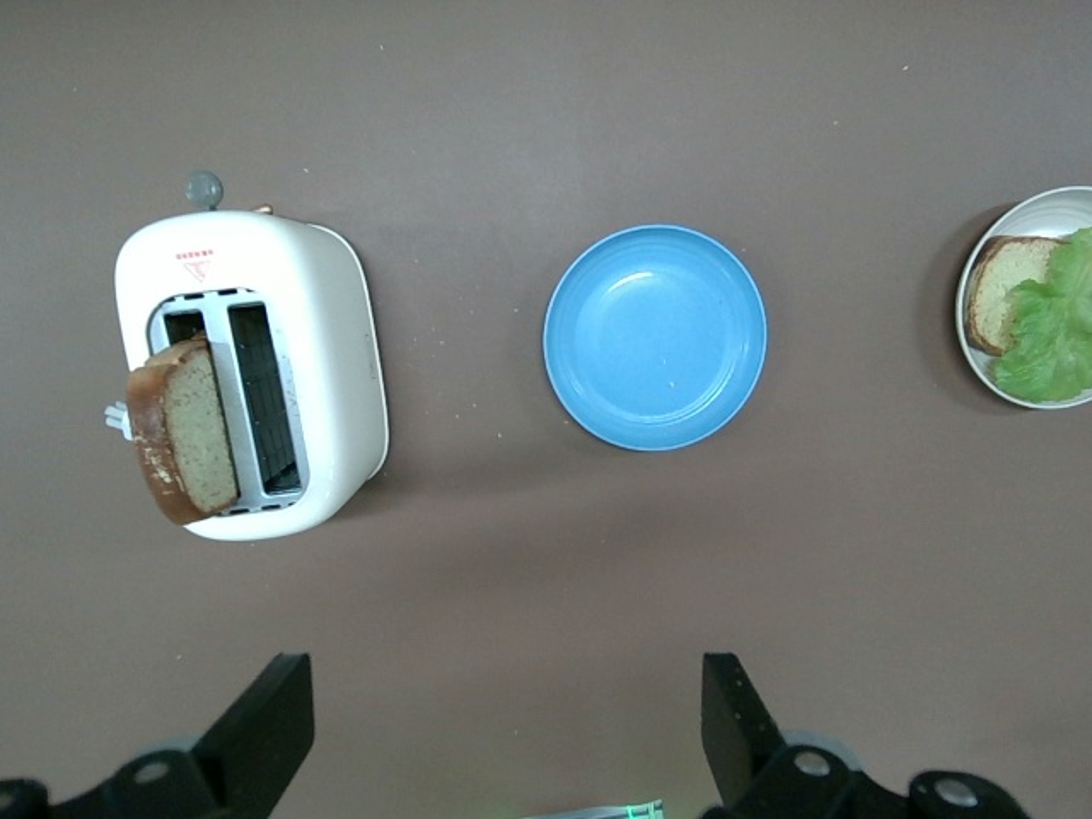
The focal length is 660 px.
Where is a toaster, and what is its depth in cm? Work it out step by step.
Pixel: (270, 285)
Edges: (228, 210), (282, 534)
Size in pixels = √((282 - 228)² + (534 - 210)²) = 328 px
Real size ≈ 21.7 cm
Distance from the camera = focal length × real size / size in pixels = 660 × 21.7 / 328 = 43.7 cm
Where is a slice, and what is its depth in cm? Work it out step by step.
Pixel: (173, 396)
Edges: (163, 352), (197, 520)
Size in pixels = √((197 - 163)² + (520 - 352)²) = 171 px
Real size ≈ 10.3 cm
Distance from the camera = focal length × real size / size in pixels = 660 × 10.3 / 171 = 39.8 cm
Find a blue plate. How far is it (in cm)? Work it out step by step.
Pixel: (654, 340)
Edges: (655, 226), (655, 449)
Size in pixels = 449 - 226 = 223 px
Real size ≈ 19.8 cm
Distance from the camera = focal length × real size / size in pixels = 660 × 19.8 / 223 = 58.6 cm
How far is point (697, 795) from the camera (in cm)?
69.4
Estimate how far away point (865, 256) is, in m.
0.604
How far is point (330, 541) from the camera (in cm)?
62.8
